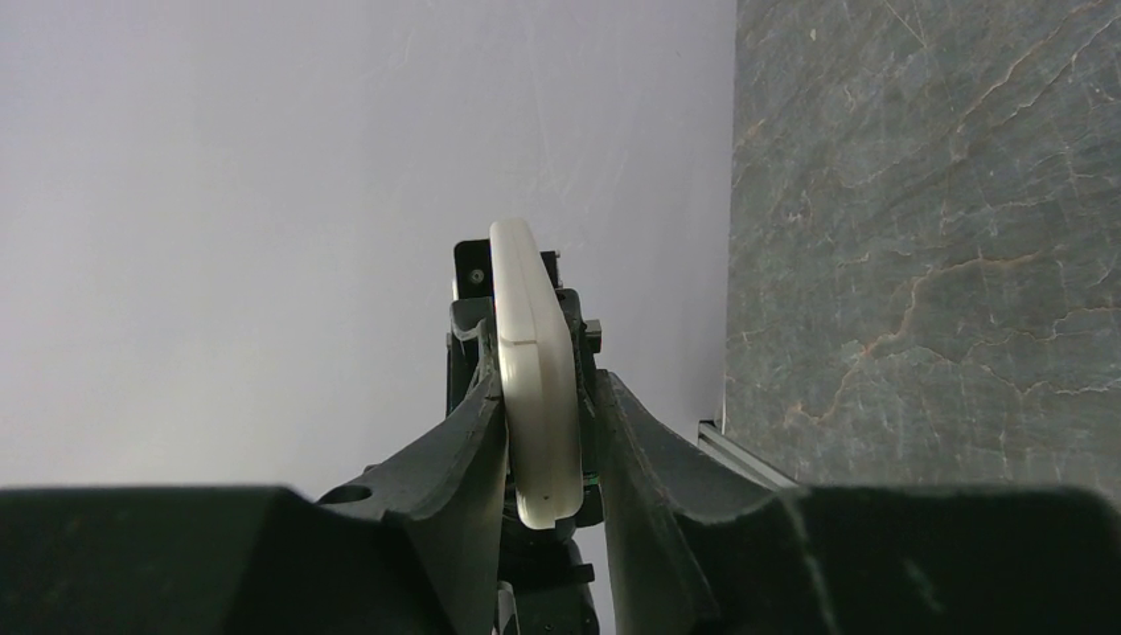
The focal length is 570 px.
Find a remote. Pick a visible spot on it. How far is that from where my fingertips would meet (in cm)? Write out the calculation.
Where the fingertips would meet: at (552, 385), depth ≈ 14.9 cm
Remote: at (532, 372), depth ≈ 12.5 cm
Ahead = object depth - fingertip depth = 12.5 - 14.9 = -2.4 cm
Right of the fingertips ≈ -0.4 cm
Down from the fingertips ≈ -0.6 cm
Total distance = sqrt(ahead^2 + right^2 + down^2) = sqrt((-2.4)^2 + (-0.4)^2 + (-0.6)^2) = 2.5 cm
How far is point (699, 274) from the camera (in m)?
0.677
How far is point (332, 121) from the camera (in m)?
0.610
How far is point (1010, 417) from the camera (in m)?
0.291
